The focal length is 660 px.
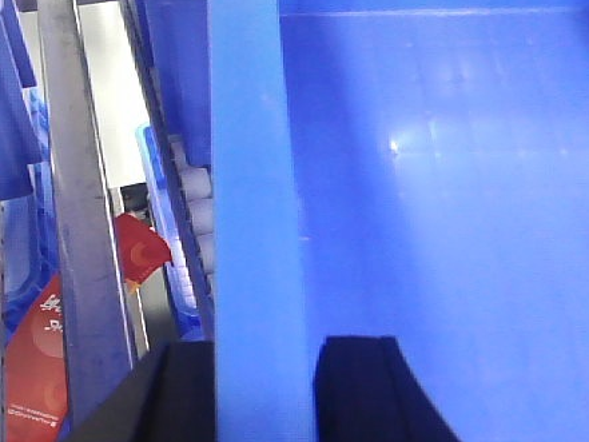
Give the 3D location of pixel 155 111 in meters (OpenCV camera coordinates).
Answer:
(-0.114, -0.090, 0.533)

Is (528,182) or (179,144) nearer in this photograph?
(528,182)

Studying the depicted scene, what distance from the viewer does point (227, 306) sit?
0.358ft

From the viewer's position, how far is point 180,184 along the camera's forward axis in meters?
0.492

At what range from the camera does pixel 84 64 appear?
589mm

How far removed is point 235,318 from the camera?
108 mm

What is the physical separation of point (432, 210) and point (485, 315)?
0.170 feet

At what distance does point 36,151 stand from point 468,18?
319 mm

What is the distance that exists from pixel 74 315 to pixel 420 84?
25.0cm

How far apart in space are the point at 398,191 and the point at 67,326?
0.743 ft

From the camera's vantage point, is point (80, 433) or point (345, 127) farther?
point (345, 127)

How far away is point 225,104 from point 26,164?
0.388 metres

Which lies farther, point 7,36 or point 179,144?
point 179,144

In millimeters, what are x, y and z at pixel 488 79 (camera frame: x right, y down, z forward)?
(98, -72, 337)

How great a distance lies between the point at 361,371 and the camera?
0.100 meters

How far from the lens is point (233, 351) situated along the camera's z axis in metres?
0.102

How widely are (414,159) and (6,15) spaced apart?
10.44 inches

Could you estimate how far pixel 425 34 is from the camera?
1.148ft

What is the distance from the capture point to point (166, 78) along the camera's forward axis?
0.423 m

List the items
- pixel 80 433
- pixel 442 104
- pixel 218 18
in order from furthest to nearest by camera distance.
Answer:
1. pixel 442 104
2. pixel 218 18
3. pixel 80 433

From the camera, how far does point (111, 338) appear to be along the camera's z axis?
15.58 inches

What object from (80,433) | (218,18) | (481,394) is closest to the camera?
(80,433)

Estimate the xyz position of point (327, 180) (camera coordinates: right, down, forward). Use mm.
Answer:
(16, -19, 306)
